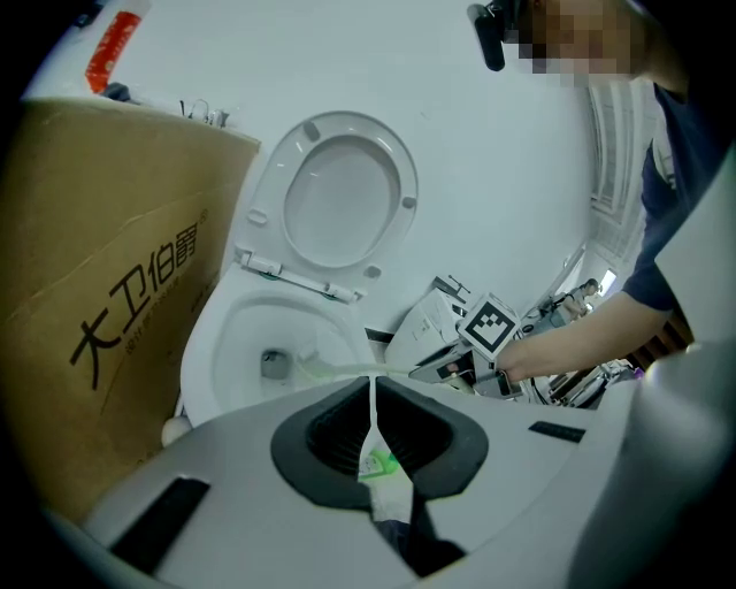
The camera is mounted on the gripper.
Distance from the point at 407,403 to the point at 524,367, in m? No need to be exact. 0.25 m
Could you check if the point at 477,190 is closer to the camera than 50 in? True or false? True
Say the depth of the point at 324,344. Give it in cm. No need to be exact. 46 cm
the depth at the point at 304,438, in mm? 46 mm
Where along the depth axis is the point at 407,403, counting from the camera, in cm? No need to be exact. 7 cm
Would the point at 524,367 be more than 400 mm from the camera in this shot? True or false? False
